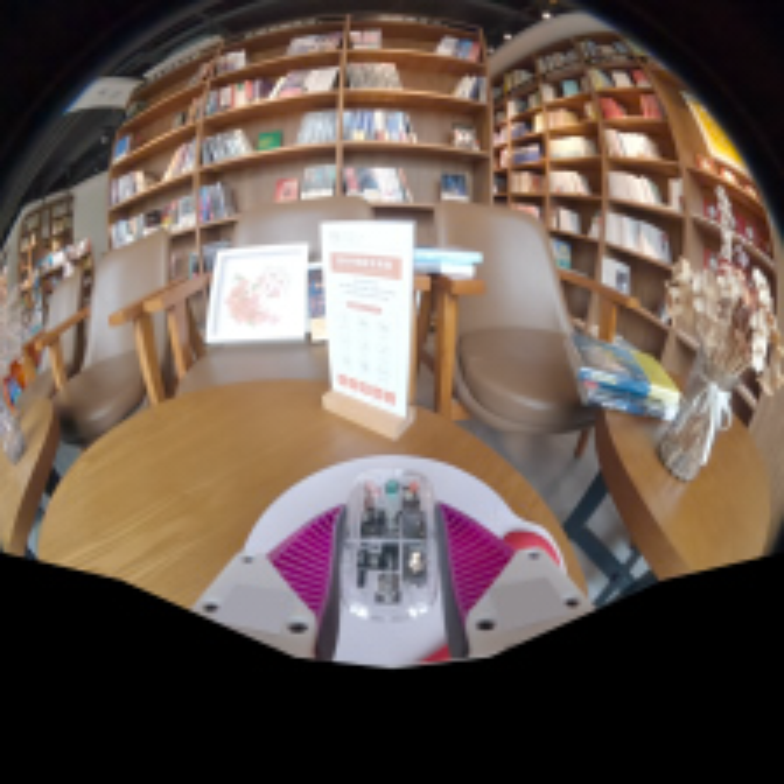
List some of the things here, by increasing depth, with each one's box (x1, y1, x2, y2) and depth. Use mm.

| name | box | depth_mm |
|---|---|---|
| white menu sign | [322, 220, 413, 416] | 267 |
| stacked books | [567, 332, 679, 420] | 370 |
| stacked books | [413, 248, 483, 280] | 594 |
| brown leather chair | [154, 196, 374, 396] | 660 |
| brown leather chair | [434, 203, 595, 434] | 671 |
| white picture frame | [206, 245, 308, 343] | 780 |
| stacked books | [301, 164, 336, 200] | 1388 |
| stacked books | [343, 168, 413, 203] | 1434 |

